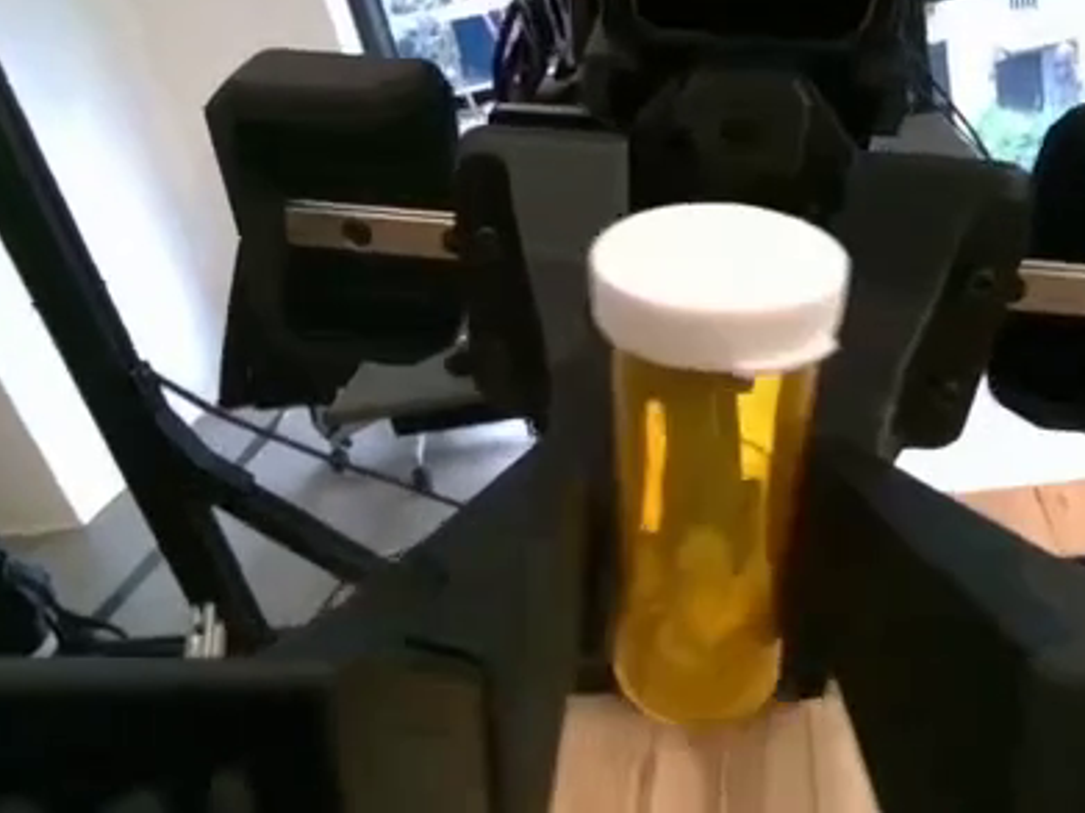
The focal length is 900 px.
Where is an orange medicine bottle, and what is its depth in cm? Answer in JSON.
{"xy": [714, 273], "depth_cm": 8.3}
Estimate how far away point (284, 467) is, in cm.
288.9
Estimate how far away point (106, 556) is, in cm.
260.5
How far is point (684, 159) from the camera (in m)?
0.155
